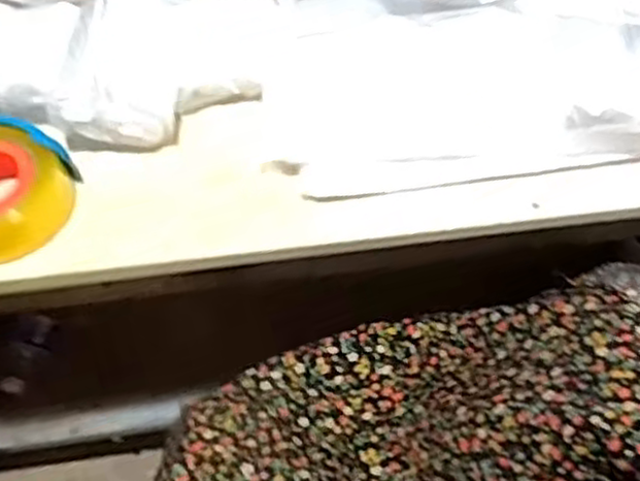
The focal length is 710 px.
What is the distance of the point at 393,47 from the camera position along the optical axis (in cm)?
65.9

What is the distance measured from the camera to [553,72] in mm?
602

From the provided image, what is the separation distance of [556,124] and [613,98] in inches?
2.29

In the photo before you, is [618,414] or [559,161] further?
[559,161]

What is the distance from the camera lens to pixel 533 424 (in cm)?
54.0

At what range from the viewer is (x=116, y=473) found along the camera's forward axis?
125.9 centimetres

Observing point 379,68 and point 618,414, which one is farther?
point 379,68

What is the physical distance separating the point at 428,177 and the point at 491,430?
0.747ft

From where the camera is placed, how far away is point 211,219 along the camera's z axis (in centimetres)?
67.9

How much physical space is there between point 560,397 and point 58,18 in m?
0.584

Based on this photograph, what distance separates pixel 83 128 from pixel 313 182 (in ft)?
0.667

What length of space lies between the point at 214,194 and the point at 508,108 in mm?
279

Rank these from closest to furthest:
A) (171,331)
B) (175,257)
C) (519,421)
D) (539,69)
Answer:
(519,421), (539,69), (175,257), (171,331)

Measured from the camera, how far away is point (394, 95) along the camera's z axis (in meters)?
0.662

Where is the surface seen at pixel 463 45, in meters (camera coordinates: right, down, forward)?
(0.133, -0.182, 0.639)

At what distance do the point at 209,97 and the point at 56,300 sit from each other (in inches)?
8.82

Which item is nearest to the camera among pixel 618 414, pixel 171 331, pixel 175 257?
pixel 618 414

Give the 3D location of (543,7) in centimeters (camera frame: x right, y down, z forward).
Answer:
(21.5, -22.6, 64.6)

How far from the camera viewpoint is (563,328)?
59.9cm

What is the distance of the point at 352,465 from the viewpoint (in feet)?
2.246

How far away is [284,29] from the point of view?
27.57 inches

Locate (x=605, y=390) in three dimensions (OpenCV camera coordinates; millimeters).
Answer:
(212, 112, 516)

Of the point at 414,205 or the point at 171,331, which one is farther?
the point at 171,331
